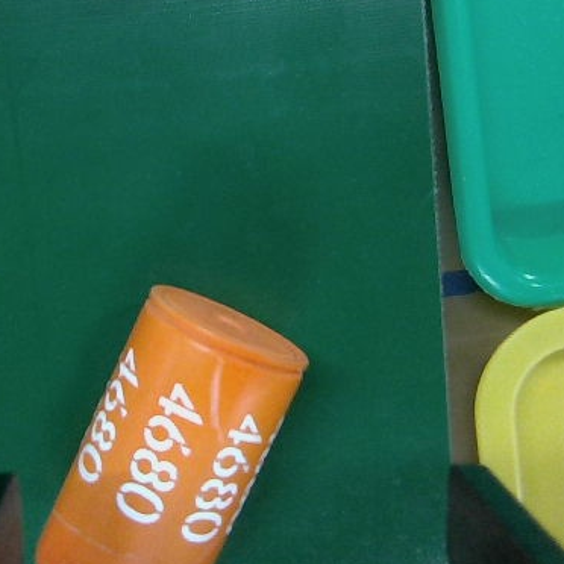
### how much to nudge the hand left or right for the orange cylinder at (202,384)
Use cm. Positive means right.
-0.6

### What distance along the pointing axis separates the jaws from the orange cylinder? Use cm.
0.5

### For the gripper to line up with the orange cylinder, what vertical move in the gripper's own frame is needed? Use cm. Positive means down.
-2.2

